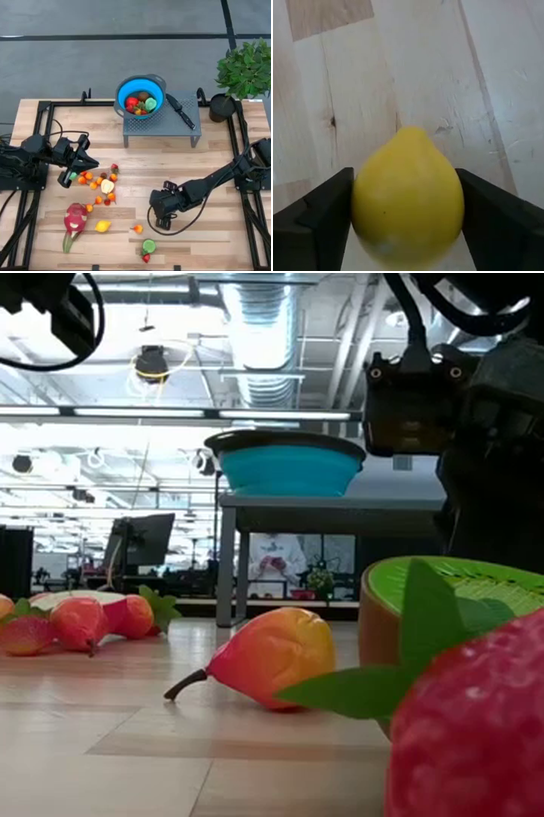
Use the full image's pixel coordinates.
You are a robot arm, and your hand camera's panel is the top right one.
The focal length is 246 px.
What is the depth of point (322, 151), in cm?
12.5
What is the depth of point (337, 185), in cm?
8.4
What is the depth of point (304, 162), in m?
0.13
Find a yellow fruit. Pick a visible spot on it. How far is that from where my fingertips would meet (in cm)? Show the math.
Where the fingertips would meet: at (404, 178), depth ≈ 10.9 cm
Yellow fruit: at (407, 197), depth ≈ 7.7 cm
Ahead = object depth − fingertip depth = 7.7 − 10.9 = -3.2 cm
Right of the fingertips ≈ -0.2 cm
Down from the fingertips ≈ 0.1 cm
Total distance = √(ahead² + right² + down²) = √((-3.2)² + (-0.2)² + 0.1²) = 3.2 cm
